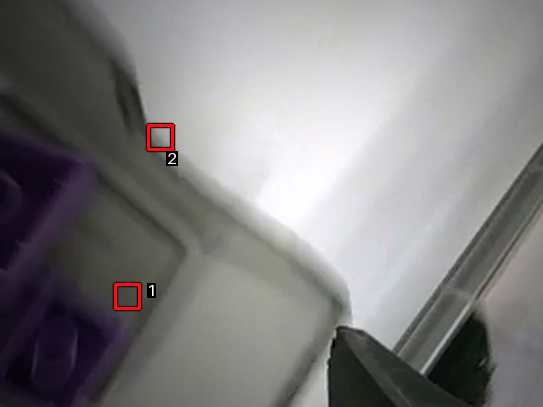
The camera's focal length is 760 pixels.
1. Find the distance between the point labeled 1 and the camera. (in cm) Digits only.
25
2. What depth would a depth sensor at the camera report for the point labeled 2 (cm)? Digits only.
25
